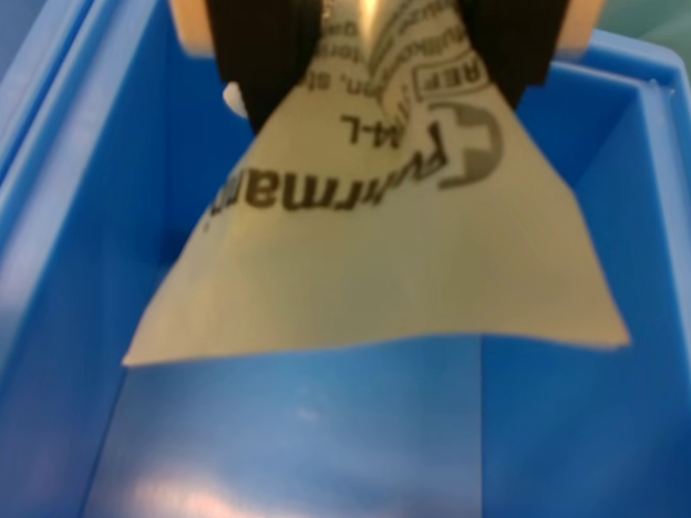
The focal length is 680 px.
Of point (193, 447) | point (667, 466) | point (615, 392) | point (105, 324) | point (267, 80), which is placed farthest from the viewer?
point (193, 447)

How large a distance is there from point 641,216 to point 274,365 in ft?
0.447

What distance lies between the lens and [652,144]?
6.62 inches

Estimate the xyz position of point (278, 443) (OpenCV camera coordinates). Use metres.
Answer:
(-0.023, 0.063, 0.233)

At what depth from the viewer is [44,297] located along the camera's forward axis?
0.444 feet

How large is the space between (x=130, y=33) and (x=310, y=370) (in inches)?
5.17

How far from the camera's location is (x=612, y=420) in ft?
0.524

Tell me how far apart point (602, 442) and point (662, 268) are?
0.044 meters

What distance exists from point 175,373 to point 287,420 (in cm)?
4.2

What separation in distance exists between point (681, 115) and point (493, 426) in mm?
118

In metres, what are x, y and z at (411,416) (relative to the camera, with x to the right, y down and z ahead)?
(0.024, 0.057, 0.246)

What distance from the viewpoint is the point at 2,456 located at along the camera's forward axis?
130mm

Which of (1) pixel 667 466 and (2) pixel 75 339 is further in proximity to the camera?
(2) pixel 75 339

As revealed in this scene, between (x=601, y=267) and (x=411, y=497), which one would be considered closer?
(x=601, y=267)

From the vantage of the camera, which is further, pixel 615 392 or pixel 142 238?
pixel 142 238

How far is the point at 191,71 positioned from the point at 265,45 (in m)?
0.112

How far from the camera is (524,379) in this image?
0.706ft

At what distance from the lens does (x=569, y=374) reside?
0.186 m

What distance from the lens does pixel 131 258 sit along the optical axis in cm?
20.6

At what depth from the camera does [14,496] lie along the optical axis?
143mm

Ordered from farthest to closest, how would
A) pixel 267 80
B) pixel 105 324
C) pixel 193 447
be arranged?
pixel 193 447
pixel 105 324
pixel 267 80

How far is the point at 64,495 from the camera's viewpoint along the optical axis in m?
0.185

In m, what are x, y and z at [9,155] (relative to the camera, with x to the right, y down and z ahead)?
(-0.067, -0.021, 0.138)
